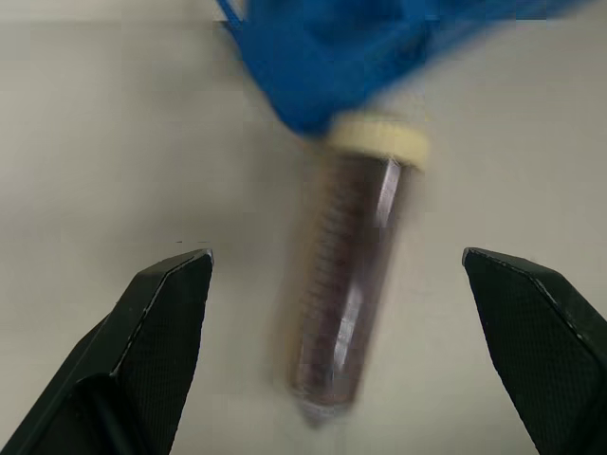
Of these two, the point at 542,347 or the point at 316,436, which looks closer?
the point at 542,347

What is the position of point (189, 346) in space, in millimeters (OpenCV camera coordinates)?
(-25, 26, 82)

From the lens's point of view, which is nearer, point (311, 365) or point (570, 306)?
point (570, 306)

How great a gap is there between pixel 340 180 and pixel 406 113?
0.044 m

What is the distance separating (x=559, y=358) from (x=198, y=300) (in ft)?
0.244

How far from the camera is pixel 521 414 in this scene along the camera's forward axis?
76mm

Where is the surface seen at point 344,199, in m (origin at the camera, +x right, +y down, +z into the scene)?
(0.015, -0.011, 0.142)

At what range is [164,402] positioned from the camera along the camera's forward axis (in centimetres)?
6.9

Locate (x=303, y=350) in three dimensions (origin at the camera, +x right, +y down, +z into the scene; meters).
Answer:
(-0.001, 0.048, 0.147)

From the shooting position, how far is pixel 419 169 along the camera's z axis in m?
0.150

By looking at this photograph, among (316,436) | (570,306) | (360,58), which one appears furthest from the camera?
(316,436)

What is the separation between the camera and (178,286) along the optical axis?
0.258 feet

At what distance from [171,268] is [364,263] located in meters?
0.081

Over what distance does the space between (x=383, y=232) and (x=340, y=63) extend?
2.42 inches

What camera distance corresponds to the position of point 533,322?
0.235 ft

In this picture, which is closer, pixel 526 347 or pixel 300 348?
pixel 526 347

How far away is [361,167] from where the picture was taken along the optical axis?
0.454 ft

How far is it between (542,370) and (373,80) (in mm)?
111

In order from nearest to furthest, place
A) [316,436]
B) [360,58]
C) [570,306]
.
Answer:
[570,306] → [360,58] → [316,436]

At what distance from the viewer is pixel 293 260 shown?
16.4 centimetres

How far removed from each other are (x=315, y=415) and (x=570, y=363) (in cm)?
12.3

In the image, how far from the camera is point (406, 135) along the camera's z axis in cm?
13.8

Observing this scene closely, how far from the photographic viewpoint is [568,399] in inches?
2.46
